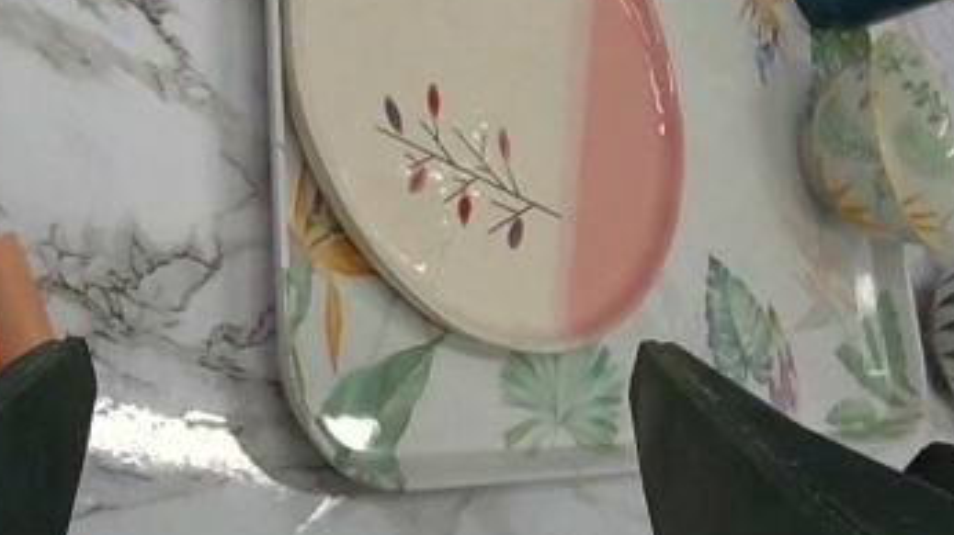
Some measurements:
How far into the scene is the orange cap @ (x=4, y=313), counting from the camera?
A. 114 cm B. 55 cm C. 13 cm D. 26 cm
D
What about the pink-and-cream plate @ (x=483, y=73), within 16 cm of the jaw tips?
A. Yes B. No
B
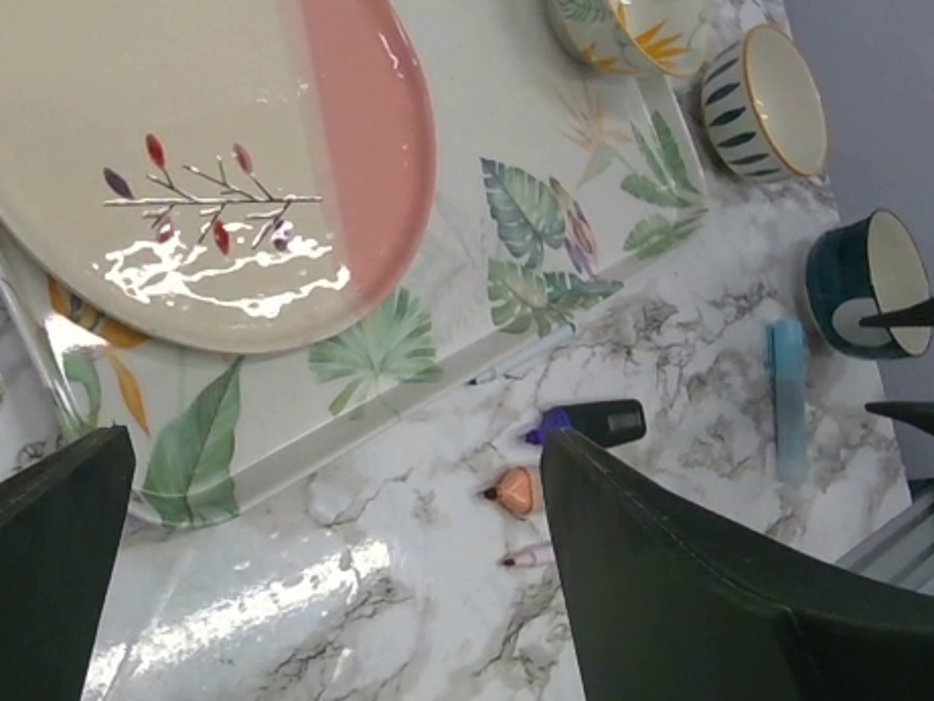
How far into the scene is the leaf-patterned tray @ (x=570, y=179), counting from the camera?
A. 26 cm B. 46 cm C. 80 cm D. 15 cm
B
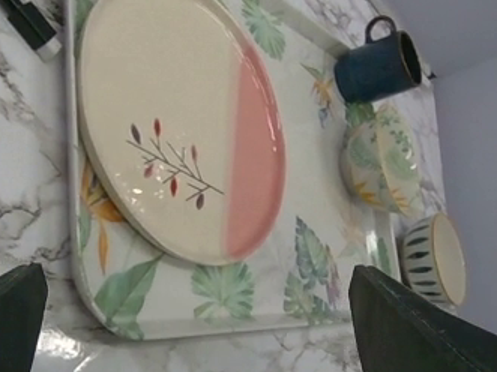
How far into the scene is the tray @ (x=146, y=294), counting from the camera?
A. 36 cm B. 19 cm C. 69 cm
A
